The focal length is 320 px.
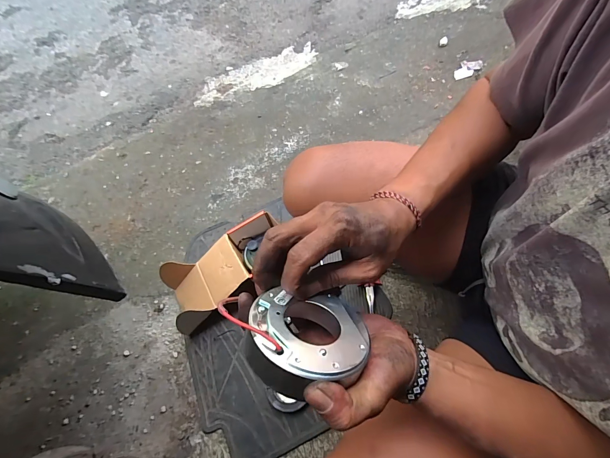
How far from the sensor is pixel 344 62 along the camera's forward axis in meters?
1.21

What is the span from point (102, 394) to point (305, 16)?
60.41 inches

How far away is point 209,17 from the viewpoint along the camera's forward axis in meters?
1.44

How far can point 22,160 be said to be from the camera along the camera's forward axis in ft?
3.66

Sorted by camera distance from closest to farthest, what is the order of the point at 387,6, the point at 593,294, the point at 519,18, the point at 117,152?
the point at 593,294 < the point at 519,18 < the point at 117,152 < the point at 387,6

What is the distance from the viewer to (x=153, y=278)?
0.84 metres

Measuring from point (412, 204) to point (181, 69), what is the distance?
4.341 feet

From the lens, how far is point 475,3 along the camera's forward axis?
1344 mm

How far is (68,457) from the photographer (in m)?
0.37

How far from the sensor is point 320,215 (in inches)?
10.32

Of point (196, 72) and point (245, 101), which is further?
point (196, 72)

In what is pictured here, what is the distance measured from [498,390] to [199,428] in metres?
0.63

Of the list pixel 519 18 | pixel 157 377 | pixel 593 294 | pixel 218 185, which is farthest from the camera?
pixel 218 185

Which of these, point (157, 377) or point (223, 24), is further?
point (223, 24)

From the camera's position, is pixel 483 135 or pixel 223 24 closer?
pixel 483 135

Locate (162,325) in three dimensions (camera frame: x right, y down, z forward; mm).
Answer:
(-352, 239, 782)

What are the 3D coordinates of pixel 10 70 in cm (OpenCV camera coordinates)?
(-124.8, -67.0, 135.2)

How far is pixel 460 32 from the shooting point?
1.24 meters

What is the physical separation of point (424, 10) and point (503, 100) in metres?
1.31

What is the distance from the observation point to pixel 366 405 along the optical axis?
0.21 metres

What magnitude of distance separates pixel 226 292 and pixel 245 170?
1.453 ft

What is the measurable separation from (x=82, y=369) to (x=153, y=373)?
169 millimetres

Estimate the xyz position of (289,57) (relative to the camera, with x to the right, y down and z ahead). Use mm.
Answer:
(-63, -676, 1257)
